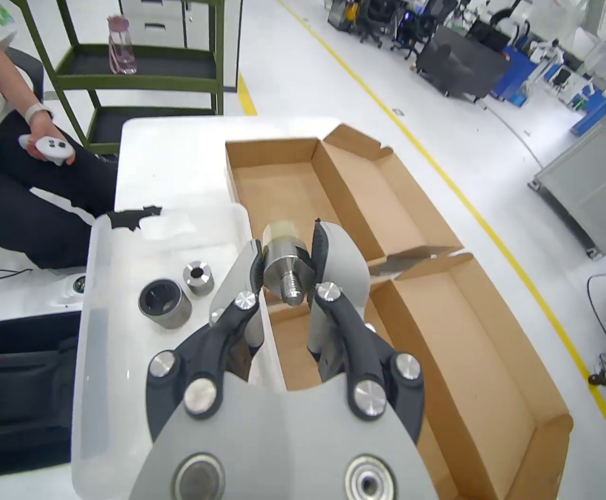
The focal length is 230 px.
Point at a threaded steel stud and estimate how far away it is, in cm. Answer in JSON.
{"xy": [283, 267], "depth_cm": 10.8}
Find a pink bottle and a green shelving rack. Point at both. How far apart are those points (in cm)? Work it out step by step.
Pink bottle: pixel (120, 45), depth ≈ 86.2 cm
Green shelving rack: pixel (137, 81), depth ≈ 86.9 cm
Offset across the image ≈ 18.6 cm
Depth offset = 86.9 − 86.2 = 0.7 cm
Total distance = √(offset across the image² + depth offset²) = √(18.6² + 0.7²) = 18.6 cm
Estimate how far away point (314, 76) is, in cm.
220.1
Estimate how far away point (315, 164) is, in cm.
54.1
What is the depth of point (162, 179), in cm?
45.8
